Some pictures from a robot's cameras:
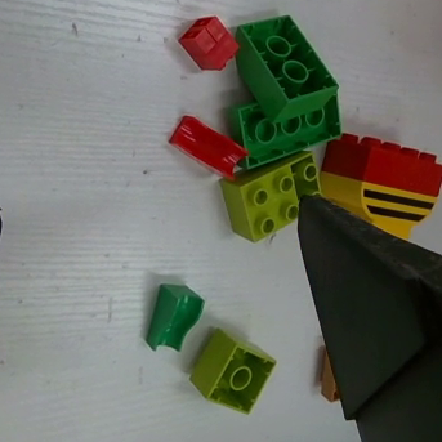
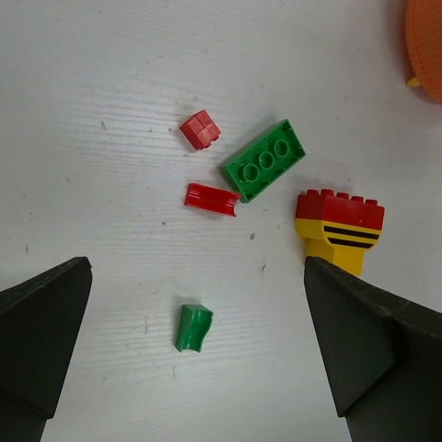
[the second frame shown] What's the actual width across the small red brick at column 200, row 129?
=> 0.021 m
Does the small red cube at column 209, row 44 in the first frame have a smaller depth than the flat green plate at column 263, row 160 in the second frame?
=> yes
